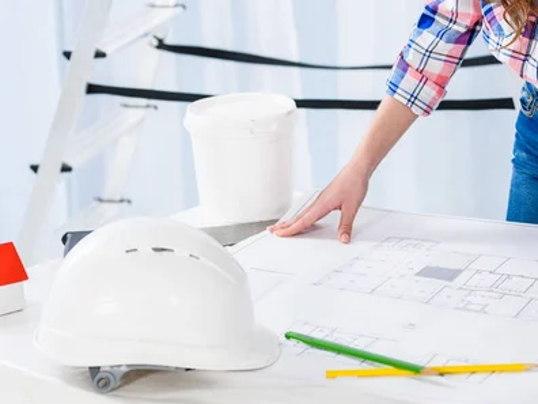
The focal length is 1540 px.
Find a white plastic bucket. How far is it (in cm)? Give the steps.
Location: (242, 155)
Opposite edges: (242, 93), (243, 222)
Size in the image = sqrt((243 - 242)^2 + (222 - 93)^2) = 129 px
True size: about 17.5 cm
Distance from the camera = focal length * true size / size in the image = 1540 * 17.5 / 129 = 208.9 cm
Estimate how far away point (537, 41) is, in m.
1.962
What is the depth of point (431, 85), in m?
2.097
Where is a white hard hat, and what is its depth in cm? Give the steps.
Location: (152, 302)
Opposite edges: (52, 291), (277, 338)
Size in the image = sqrt((277 - 52)^2 + (338 - 291)^2) = 230 px
True size: about 23.0 cm
Distance from the camera = focal length * true size / size in the image = 1540 * 23.0 / 230 = 154.0 cm
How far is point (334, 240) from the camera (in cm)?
198.4
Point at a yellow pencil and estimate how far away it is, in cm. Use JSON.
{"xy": [438, 369], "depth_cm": 158.0}
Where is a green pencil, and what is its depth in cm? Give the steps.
Location: (359, 354)
Opposite edges: (284, 335), (438, 373)
Size in the image = sqrt((438 - 284)^2 + (373 - 335)^2) = 159 px
True size: about 16.9 cm
Distance from the camera = focal length * true size / size in the image = 1540 * 16.9 / 159 = 163.7 cm
